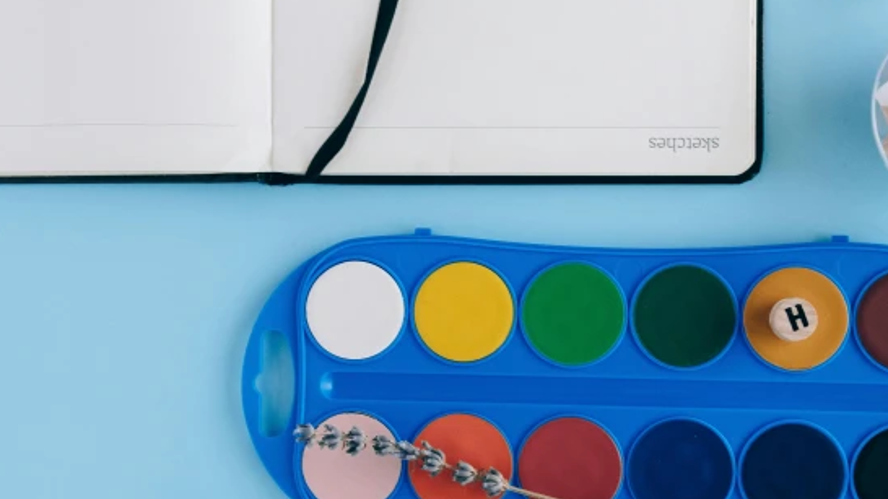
How far away from the viewer does the paint brush slot sit? Roughly is fine.
34 cm
How far away from the viewer does the surface at (290, 34) sit? Roughly is fine.
35 cm
How far away from the viewer does the blue watercolor paint set sit? Roughly is fine.
34 cm
How far away from the viewer does the surface at (397, 65) sit? Roughly is fine.
35 cm
How far away from the viewer does the blue plastic paint case sit? Roughly is fine.
34 cm
How far away from the viewer does the circular well in palette located at (680, 470) sit? Roughly is fine.
34 cm
